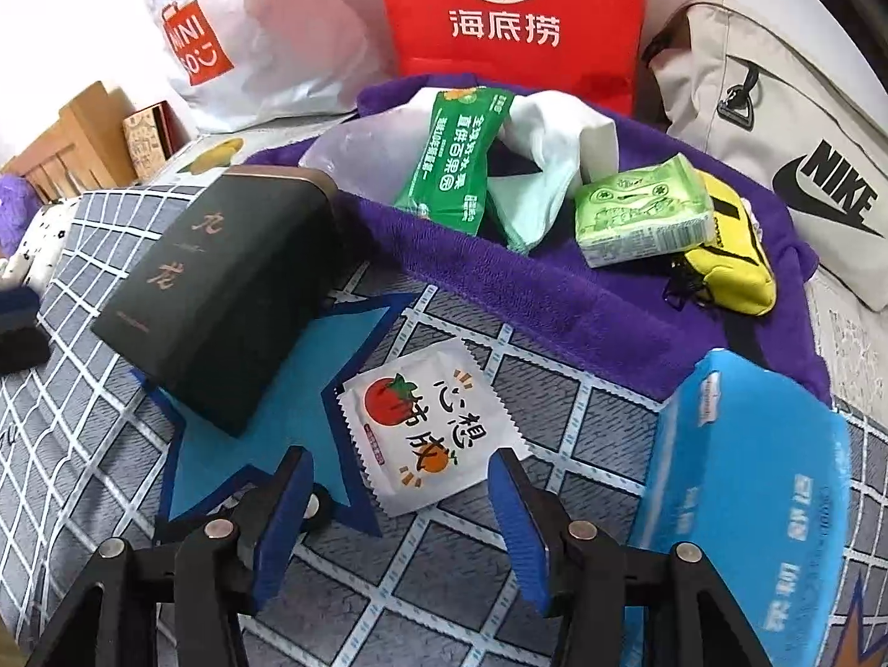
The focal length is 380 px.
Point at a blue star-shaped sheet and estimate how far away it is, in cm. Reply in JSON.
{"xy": [282, 419], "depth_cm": 16.8}
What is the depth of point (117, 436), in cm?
17.0
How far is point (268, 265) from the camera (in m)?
0.147
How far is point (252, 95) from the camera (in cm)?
28.8
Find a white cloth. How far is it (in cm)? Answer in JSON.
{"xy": [554, 141], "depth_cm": 16.0}
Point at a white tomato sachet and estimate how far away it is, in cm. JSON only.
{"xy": [424, 426], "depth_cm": 15.2}
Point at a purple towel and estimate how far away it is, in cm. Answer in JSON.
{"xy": [517, 283], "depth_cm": 15.2}
